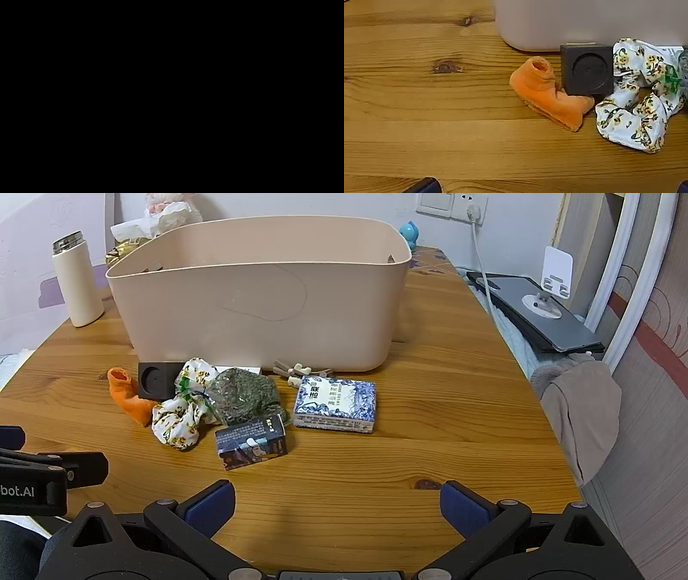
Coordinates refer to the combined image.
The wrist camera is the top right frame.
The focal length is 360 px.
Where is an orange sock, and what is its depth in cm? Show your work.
Position in the image: (551, 93)
Endpoints: (518, 67), (583, 120)
Size in pixels = sqrt((583 - 518)^2 + (120 - 67)^2) = 84 px
Real size ≈ 5.5 cm
Depth = focal length * real size / size in pixels = 360 * 5.5 / 84 = 23.6 cm
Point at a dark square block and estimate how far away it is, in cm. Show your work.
Position in the image: (588, 69)
Endpoints: (560, 73), (612, 72)
Size in pixels = sqrt((612 - 560)^2 + (73 - 72)^2) = 52 px
Real size ≈ 3.5 cm
Depth = focal length * real size / size in pixels = 360 * 3.5 / 52 = 24.2 cm
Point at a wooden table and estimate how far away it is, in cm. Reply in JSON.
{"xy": [367, 95], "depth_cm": 26.1}
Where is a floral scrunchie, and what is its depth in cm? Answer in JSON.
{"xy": [636, 95], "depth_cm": 24.5}
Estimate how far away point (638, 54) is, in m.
0.25
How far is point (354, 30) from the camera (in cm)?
31.9
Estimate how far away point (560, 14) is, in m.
0.26
